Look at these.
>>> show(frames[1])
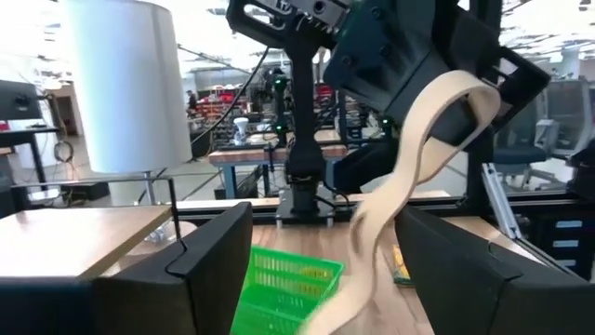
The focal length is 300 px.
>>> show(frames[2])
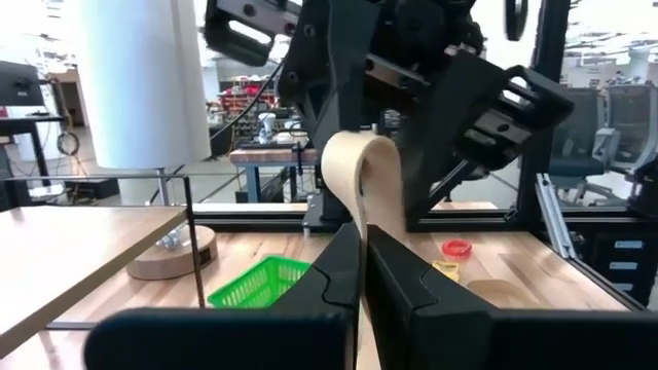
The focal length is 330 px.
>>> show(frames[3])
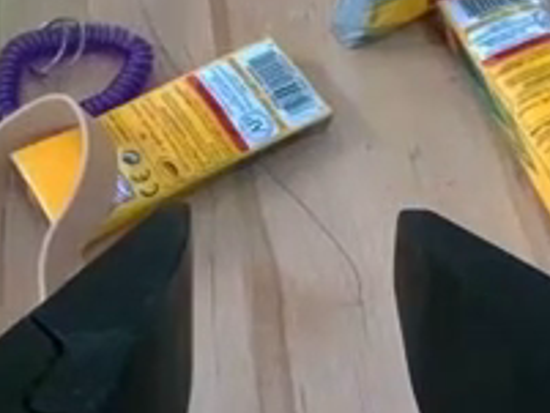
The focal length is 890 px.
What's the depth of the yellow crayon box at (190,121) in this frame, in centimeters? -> About 27.5cm.
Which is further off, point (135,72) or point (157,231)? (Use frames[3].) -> Point (135,72) lies farther out.
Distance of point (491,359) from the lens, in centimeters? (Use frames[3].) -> Around 8.2cm.
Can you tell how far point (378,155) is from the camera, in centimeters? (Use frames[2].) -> Its depth is about 11.2cm.
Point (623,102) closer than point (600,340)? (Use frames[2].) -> no
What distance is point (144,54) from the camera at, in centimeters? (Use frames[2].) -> About 42.1cm.
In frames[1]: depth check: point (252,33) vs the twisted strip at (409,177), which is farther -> The farther one is point (252,33).
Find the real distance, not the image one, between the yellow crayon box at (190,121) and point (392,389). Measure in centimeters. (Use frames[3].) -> Estimated: 9.9cm.
